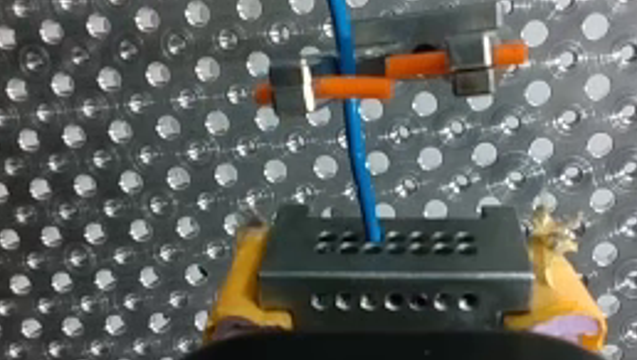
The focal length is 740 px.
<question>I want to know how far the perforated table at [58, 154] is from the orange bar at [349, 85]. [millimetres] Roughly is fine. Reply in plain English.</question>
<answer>That's roughly 235 millimetres.</answer>
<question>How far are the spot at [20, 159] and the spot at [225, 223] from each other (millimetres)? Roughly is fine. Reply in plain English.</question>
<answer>Looks like 90 millimetres.</answer>
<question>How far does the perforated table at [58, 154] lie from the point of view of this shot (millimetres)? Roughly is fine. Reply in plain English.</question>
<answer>The camera is 312 millimetres from the perforated table at [58, 154].</answer>
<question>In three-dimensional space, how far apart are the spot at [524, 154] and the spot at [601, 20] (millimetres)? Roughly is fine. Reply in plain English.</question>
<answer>The distance is about 52 millimetres.</answer>
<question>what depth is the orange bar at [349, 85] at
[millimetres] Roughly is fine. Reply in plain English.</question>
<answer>Estimated at 105 millimetres.</answer>
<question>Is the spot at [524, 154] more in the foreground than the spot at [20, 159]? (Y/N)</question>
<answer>Y</answer>
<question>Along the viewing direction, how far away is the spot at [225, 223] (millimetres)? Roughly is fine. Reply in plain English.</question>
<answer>That's 299 millimetres.</answer>
